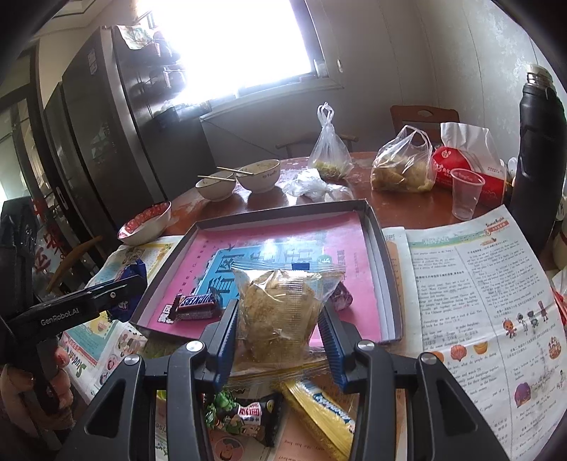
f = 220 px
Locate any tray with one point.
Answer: 386,269
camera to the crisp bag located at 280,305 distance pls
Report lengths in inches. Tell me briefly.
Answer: 3.8 inches from the camera.
